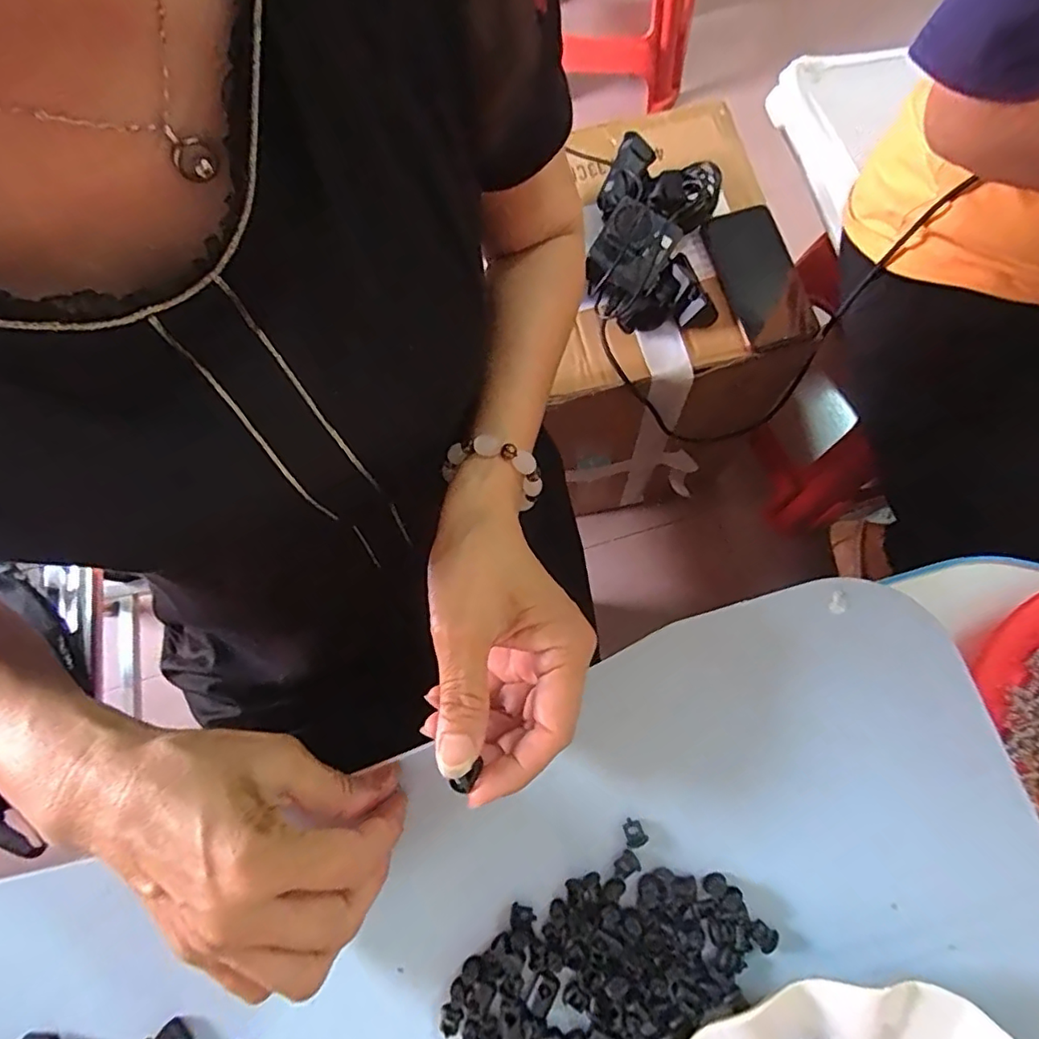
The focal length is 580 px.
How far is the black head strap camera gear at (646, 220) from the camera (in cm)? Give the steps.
Edge pixels: (635, 132), (630, 333)
Actual size ≈ 21.2 cm
Apparent size = √((635 − 630)² + (333 − 132)²) = 201 px
Distance = focal length × actual size / apparent size = 580 × 21.2 / 201 = 61.2 cm
